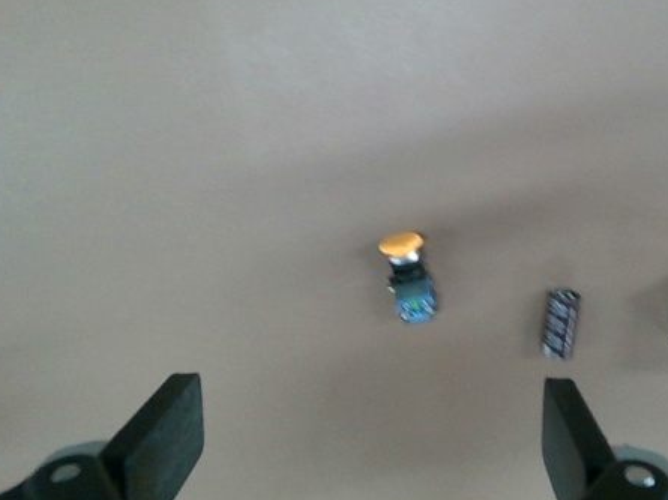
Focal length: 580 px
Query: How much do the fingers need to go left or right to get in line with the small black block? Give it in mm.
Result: 151 to the right
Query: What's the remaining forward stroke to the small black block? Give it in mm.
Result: 364
